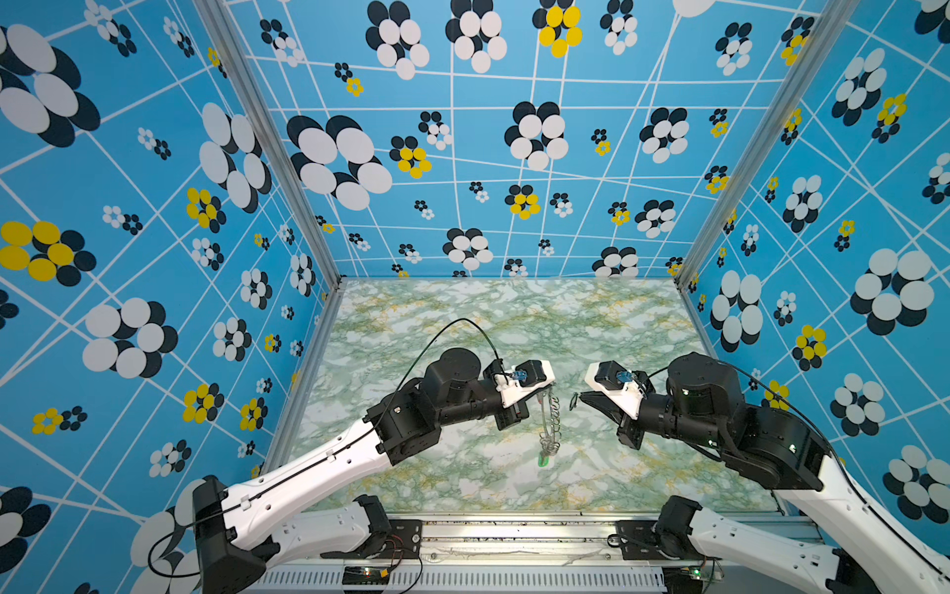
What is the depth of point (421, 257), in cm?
120.7
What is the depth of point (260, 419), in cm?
88.0
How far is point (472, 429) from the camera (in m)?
0.905
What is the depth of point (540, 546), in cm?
74.8
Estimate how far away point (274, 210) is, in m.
0.946
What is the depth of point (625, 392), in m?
0.484
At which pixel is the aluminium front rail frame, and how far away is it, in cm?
(462, 557), 73.2 cm
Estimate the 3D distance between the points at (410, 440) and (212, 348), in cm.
52.9
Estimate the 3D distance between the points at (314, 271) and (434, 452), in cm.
68.8
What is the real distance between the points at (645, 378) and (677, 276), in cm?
83.3
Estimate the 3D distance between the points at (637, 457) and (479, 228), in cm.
75.3
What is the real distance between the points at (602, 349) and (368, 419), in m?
0.757
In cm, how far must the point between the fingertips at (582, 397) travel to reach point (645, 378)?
10.8
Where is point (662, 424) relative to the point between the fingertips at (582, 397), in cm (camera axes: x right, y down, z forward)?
7.8, 1.0, -11.6
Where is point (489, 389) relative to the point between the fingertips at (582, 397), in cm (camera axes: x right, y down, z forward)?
-15.6, -2.5, -6.0
